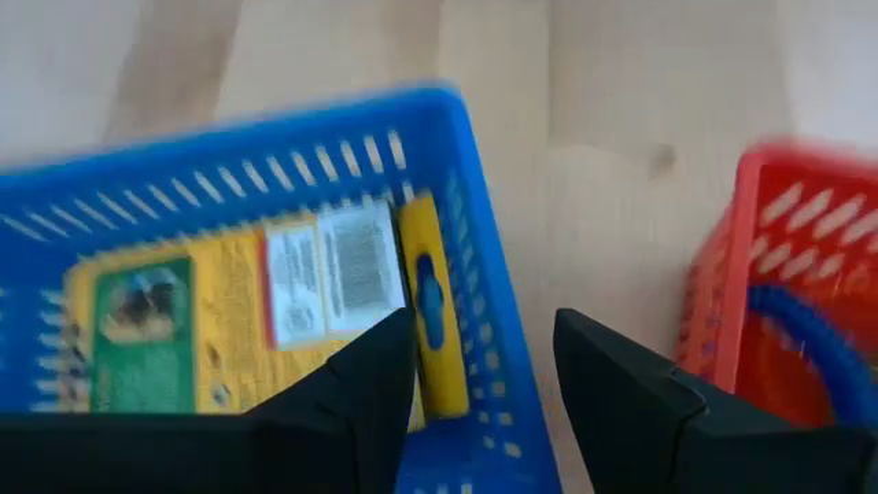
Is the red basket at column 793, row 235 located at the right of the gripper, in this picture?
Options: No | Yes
Yes
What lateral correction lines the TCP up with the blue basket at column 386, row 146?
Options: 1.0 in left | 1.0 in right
1.0 in left
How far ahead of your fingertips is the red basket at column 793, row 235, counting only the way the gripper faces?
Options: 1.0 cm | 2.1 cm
2.1 cm
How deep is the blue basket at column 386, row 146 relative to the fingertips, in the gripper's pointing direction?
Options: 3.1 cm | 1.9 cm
3.1 cm
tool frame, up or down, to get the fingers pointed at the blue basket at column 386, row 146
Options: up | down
up
